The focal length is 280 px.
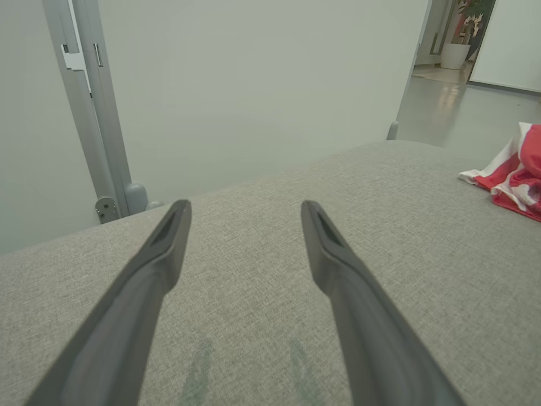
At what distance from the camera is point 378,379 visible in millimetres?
57

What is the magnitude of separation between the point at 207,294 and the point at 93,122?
1.380 ft

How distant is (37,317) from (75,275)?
37 millimetres

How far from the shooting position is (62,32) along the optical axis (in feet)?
1.167

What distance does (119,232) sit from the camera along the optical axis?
23.3 centimetres

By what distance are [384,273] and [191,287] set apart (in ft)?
0.436

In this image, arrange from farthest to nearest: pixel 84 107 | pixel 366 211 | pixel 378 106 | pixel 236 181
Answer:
pixel 378 106 → pixel 236 181 → pixel 84 107 → pixel 366 211

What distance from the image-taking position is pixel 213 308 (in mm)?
164

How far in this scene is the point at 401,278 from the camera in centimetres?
20.1

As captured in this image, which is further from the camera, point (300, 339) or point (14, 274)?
point (14, 274)

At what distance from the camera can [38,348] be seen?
13.1cm

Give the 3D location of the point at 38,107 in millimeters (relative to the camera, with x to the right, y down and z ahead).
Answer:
(-352, -145, 372)

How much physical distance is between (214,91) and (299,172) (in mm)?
316

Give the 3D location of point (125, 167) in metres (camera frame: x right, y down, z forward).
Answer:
(-0.284, -0.069, 0.513)

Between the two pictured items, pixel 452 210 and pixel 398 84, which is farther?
pixel 398 84

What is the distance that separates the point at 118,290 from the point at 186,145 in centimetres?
55.4

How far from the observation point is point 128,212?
54.9cm

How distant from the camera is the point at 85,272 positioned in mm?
182

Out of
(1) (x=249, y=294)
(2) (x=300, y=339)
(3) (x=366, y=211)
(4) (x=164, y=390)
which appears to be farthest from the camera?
(3) (x=366, y=211)

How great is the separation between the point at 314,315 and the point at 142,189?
496mm

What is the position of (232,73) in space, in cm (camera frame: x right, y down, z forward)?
(-8.0, -27.6, 57.2)

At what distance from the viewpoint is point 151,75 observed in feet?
1.543

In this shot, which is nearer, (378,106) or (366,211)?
(366,211)
